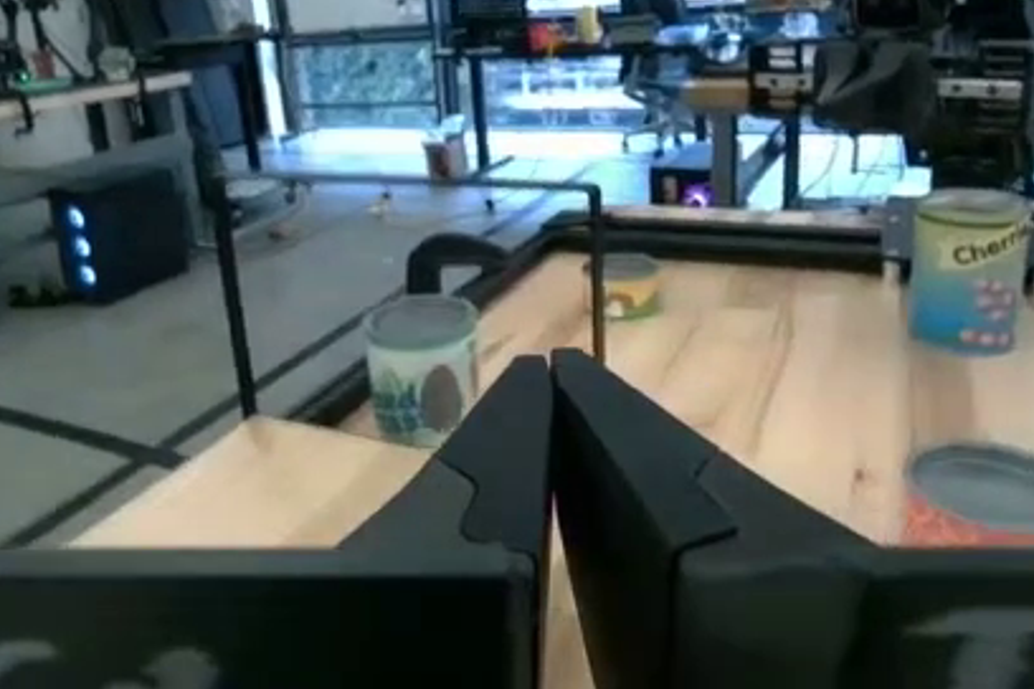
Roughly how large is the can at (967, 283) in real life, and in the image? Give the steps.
Real size ~ 10.6 cm
Opposite edges: (962, 350), (975, 191)
Apparent size = sqrt((975 - 962)**2 + (350 - 191)**2) = 160 px
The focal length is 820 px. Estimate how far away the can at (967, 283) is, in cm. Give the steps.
Depth = focal length * real size / apparent size = 820 * 10.6 / 160 = 54.3 cm
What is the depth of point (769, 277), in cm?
71.2
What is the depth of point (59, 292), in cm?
331.1
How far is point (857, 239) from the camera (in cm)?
74.3
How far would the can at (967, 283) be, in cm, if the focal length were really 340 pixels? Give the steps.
Depth = focal length * real size / apparent size = 340 * 10.6 / 160 = 22.5 cm
